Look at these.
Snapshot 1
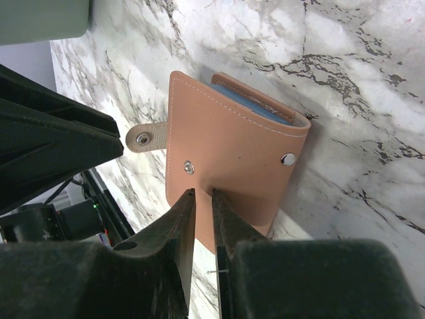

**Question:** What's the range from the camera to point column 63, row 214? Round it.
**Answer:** Approximately 42 centimetres.

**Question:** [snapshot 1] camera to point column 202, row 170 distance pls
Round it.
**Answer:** Approximately 15 centimetres.

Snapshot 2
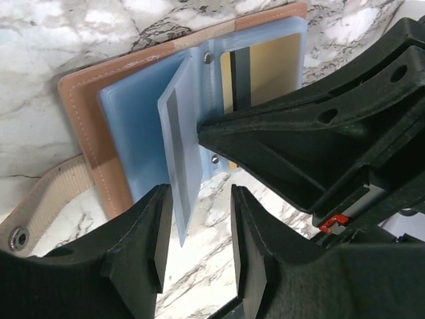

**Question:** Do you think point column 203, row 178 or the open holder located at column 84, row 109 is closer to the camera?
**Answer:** The open holder located at column 84, row 109.

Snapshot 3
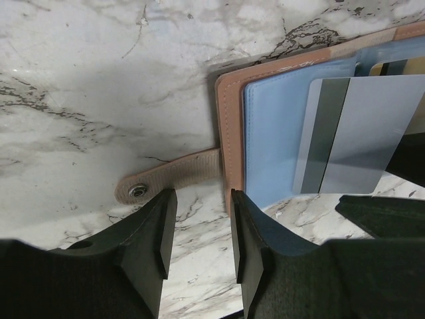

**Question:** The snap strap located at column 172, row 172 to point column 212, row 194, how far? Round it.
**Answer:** Approximately 3 centimetres.

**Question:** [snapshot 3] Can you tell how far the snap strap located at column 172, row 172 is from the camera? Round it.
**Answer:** Approximately 14 centimetres.

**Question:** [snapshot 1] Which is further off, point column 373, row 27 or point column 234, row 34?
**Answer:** Point column 234, row 34.

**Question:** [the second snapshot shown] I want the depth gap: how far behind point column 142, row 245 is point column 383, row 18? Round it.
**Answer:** Approximately 19 centimetres.

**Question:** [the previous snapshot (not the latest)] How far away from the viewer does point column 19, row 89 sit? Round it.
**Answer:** Approximately 13 centimetres.

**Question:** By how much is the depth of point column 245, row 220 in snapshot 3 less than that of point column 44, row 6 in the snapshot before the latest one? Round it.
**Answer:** 2 centimetres.

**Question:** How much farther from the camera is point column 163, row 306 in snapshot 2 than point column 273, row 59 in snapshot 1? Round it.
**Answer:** 15 centimetres.

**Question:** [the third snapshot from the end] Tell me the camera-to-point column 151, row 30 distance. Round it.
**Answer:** Approximately 20 centimetres.

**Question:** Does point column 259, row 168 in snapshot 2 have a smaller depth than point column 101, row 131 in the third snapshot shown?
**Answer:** No.

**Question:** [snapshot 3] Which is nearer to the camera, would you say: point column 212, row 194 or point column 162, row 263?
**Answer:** Point column 162, row 263.

